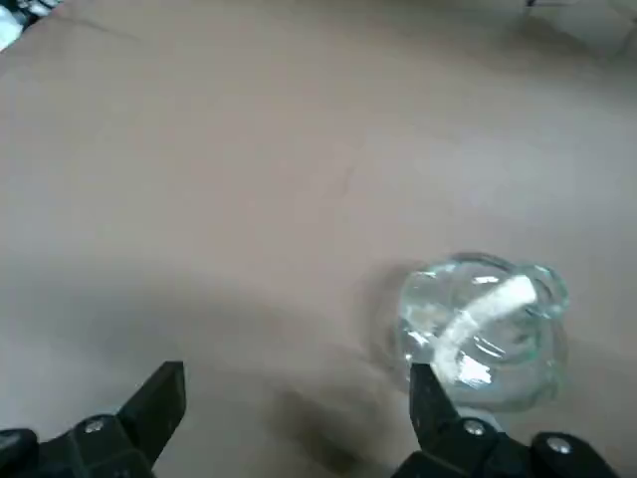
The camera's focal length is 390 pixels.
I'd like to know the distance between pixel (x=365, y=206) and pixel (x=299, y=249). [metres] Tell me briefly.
The distance of pixel (x=365, y=206) from pixel (x=299, y=249) is about 0.06 m.
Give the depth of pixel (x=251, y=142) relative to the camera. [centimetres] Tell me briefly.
From the viewpoint of this photo, pixel (x=251, y=142) is 28 cm away.
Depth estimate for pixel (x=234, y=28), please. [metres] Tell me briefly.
Pixel (x=234, y=28) sits 0.35 m from the camera.
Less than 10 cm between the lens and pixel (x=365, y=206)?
no
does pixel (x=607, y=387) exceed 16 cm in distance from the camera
yes
